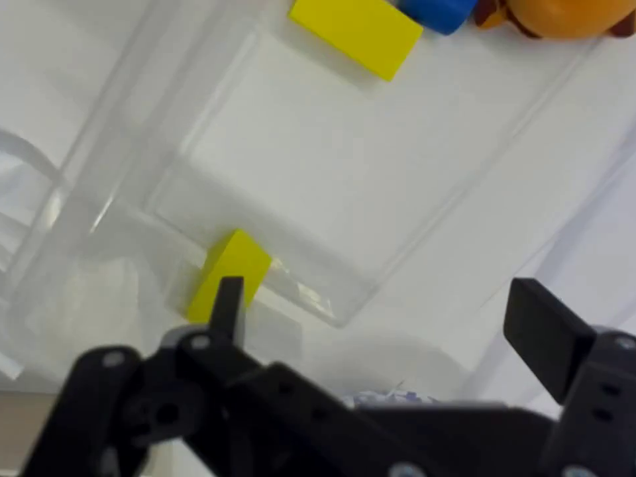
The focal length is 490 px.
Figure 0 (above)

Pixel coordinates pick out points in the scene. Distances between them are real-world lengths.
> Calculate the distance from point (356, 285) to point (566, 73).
0.162 metres
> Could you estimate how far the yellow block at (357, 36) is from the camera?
0.227 metres
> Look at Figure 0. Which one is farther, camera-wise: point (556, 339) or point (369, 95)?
point (369, 95)
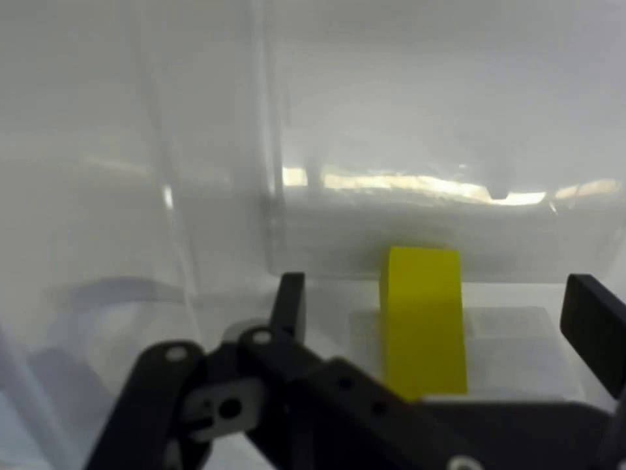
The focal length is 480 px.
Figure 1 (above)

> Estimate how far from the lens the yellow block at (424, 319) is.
0.165 metres
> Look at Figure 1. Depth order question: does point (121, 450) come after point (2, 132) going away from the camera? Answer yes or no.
no
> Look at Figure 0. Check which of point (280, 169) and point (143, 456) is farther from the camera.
point (280, 169)
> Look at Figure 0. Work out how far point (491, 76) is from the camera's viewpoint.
0.263 metres
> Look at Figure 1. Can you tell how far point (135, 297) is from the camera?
0.207 metres
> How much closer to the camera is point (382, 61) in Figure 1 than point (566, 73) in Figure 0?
0.117 metres
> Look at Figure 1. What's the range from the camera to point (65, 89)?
0.159 metres
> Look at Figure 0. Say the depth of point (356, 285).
0.305 metres
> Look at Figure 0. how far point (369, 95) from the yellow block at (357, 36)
0.038 metres
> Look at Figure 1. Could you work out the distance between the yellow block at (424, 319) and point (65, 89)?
0.140 metres
